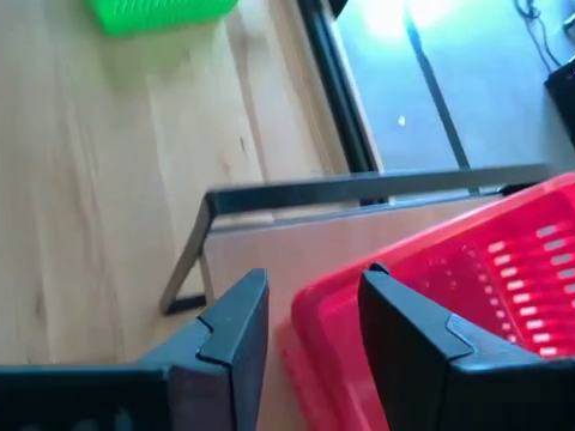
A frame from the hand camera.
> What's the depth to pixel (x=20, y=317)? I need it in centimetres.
24.8 cm
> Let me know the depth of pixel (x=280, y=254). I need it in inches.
6.9 in
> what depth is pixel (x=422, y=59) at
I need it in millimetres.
2038 mm
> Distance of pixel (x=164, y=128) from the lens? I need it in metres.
0.336 m
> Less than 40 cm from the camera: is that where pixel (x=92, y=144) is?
Yes
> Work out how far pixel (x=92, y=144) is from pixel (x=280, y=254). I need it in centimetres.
21.2 cm
